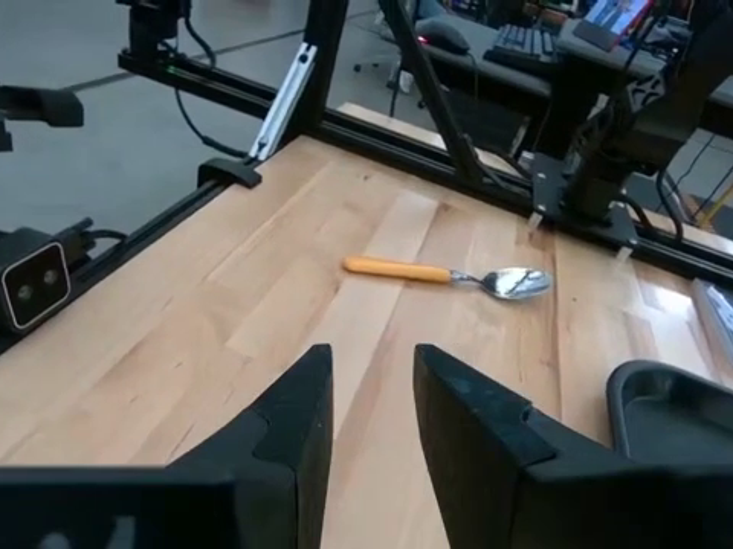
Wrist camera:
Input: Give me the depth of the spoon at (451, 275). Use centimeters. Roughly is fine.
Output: 45 cm.
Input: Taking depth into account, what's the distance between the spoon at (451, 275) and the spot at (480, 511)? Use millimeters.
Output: 385 mm.
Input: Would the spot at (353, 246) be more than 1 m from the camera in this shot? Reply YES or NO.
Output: NO.
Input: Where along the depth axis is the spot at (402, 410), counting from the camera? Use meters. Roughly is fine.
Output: 0.32 m.
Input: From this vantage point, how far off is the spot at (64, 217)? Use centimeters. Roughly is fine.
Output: 155 cm.
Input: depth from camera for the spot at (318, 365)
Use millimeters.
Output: 91 mm.
